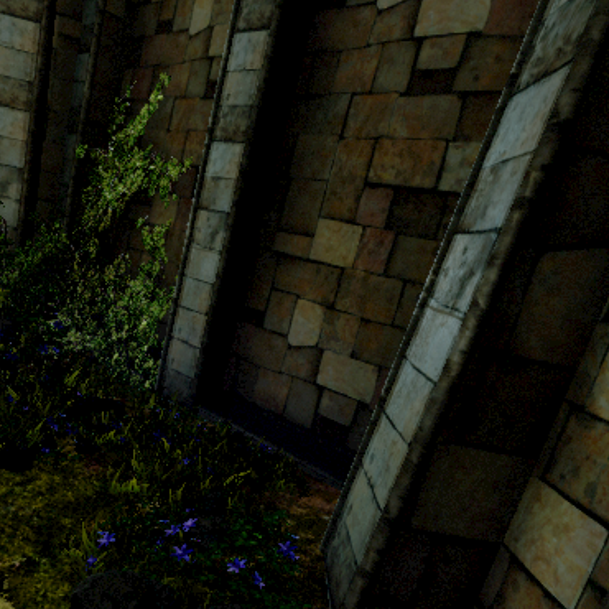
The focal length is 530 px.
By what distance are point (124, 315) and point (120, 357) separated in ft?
3.56

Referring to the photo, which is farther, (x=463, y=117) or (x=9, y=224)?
(x=9, y=224)

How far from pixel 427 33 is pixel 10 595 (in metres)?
5.67

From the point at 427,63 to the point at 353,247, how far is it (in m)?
1.80

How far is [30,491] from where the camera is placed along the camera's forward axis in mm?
3636

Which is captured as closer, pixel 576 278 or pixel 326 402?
pixel 576 278

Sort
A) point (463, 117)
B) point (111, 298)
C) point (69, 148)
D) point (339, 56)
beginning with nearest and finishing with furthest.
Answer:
point (463, 117) → point (339, 56) → point (111, 298) → point (69, 148)

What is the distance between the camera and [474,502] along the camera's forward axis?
9.25 feet

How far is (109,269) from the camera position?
8.00 meters

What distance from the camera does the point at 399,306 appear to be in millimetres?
5167

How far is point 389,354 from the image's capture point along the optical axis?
16.9 feet

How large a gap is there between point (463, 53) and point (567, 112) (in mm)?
3042

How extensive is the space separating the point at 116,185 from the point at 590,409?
7003mm

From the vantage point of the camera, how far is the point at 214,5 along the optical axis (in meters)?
7.55

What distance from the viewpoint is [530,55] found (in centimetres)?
323

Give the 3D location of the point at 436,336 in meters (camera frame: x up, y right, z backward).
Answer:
(-0.21, 0.75, -3.01)

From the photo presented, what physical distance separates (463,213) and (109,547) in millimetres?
3030

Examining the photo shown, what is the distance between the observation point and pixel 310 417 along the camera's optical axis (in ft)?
18.4

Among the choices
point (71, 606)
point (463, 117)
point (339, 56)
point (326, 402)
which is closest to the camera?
point (71, 606)

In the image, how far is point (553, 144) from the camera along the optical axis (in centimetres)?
252

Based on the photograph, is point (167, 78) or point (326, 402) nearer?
point (326, 402)

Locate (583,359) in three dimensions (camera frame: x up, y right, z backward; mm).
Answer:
(-312, 1456, -2770)

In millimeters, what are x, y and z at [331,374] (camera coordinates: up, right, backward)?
(-779, 282, -5517)
